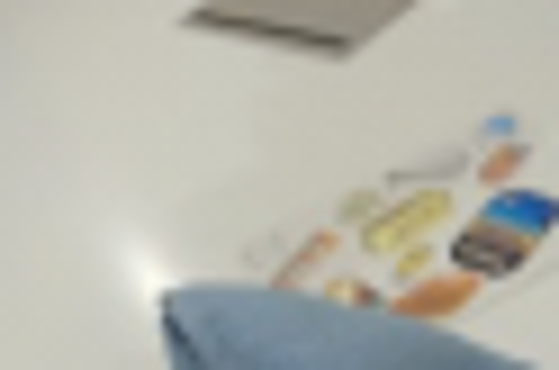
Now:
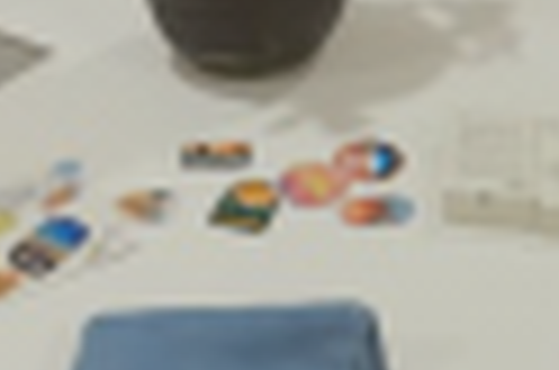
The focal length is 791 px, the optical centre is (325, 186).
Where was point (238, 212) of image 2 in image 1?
out of view
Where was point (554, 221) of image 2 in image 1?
out of view
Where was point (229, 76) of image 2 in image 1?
out of view
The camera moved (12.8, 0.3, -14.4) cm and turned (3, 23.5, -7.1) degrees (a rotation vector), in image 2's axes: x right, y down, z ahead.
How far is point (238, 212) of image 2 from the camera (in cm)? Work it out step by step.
In image 1: out of view, so can't triangulate
Depth ~ 61.1 cm
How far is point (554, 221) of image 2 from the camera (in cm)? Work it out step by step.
In image 1: out of view, so can't triangulate
Depth ~ 57.2 cm
